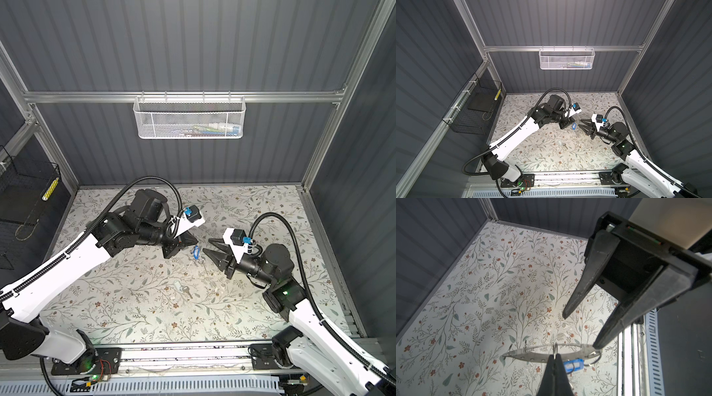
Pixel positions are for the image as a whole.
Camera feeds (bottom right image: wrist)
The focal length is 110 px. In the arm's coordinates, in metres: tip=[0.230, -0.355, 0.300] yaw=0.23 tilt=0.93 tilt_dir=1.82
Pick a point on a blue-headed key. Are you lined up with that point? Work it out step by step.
Blue-headed key: at (573, 364)
Spot straight below the gripper: (555, 358)
Offset right in the image ≈ 0.020 m
Offset up in the image ≈ -0.004 m
Image right, in the arm's axes = (cos(yaw), sin(yaw)) = (cos(0.23), sin(0.23)) = (0.974, 0.228)
Image up, in the arm's axes = (-sin(yaw), cos(yaw)) = (-0.228, 0.974)
Move = offset right × image right + offset up × image up = 0.020 × (0.974, 0.228) + (-0.004) × (-0.228, 0.974) = (0.020, 0.001) m
New position = tip + move = (0.230, -0.355) + (0.020, 0.001) = (0.250, -0.354) m
Distance to move = √(0.020² + 0.001²) = 0.02002 m
Lined up (within 0.02 m)? 0.02002 ≥ 0.02, so no
